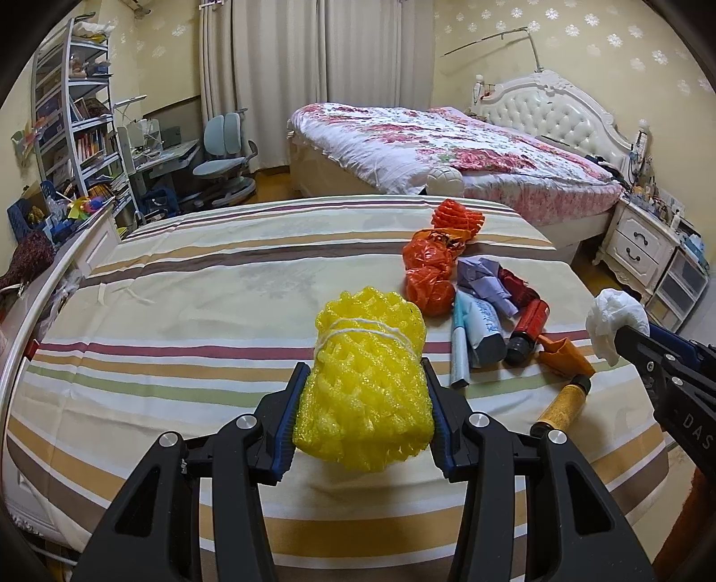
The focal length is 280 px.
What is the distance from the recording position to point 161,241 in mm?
354

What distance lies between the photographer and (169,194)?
1.439 metres

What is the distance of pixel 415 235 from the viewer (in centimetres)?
27.4

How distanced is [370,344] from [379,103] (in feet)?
10.347

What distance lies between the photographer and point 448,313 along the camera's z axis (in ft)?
0.772

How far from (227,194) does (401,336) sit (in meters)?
2.420

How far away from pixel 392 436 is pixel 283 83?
288.3 cm

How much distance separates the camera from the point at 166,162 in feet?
4.446

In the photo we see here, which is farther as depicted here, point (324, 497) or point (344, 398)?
point (324, 497)

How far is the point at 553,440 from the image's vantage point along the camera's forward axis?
0.193ft

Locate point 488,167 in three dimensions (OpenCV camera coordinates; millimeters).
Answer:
(361, -382, 657)

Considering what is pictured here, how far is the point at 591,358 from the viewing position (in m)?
0.190

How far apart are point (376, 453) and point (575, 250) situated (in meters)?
1.766

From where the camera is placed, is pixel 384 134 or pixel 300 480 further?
pixel 384 134

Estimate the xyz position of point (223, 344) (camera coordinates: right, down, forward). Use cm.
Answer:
(-11.6, 3.7, 20.8)

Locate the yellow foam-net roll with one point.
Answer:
[367,381]

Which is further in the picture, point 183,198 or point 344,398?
point 183,198

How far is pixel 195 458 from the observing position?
60 millimetres
